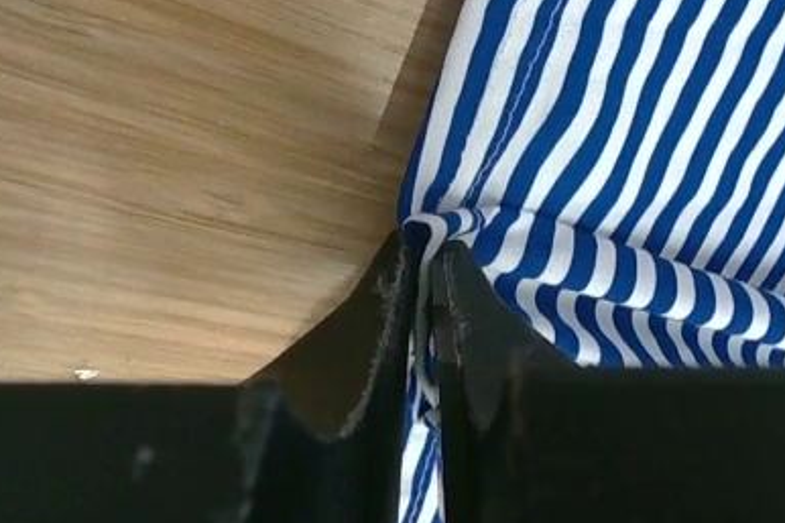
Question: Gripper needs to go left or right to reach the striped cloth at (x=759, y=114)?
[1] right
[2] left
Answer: 1

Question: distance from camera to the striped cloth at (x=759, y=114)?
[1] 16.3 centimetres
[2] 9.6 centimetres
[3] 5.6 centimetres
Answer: 1

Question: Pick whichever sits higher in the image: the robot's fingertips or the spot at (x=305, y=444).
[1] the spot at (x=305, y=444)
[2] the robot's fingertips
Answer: 2

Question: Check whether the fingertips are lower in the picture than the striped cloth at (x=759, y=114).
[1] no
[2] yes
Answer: 2

